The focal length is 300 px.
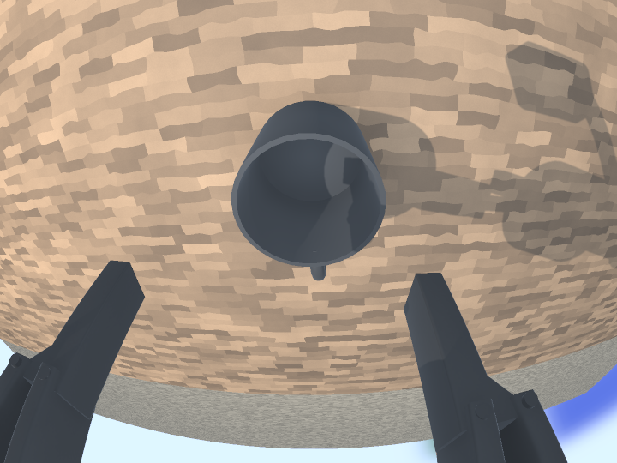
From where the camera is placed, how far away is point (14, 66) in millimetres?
166

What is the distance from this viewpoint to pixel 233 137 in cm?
22.4

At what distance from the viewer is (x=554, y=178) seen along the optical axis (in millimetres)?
230

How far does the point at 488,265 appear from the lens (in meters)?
0.295

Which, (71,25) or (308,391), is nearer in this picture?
(71,25)

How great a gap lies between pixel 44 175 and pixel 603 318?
0.910 m

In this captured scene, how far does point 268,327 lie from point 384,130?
26.4 centimetres

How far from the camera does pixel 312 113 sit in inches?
6.83

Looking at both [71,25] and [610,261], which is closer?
[71,25]

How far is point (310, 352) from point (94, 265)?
0.307 metres

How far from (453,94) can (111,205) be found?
1.061 ft

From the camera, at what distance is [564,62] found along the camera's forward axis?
0.164 metres

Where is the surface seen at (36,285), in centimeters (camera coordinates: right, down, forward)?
(-44.2, 8.7, 35.0)

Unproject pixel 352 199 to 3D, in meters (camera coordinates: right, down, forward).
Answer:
(0.033, -0.024, 0.223)

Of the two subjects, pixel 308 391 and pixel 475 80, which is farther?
pixel 308 391

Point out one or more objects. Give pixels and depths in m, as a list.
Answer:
- mug (308, 188): 0.244 m

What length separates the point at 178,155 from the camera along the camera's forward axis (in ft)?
0.761

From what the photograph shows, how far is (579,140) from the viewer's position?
0.203 m
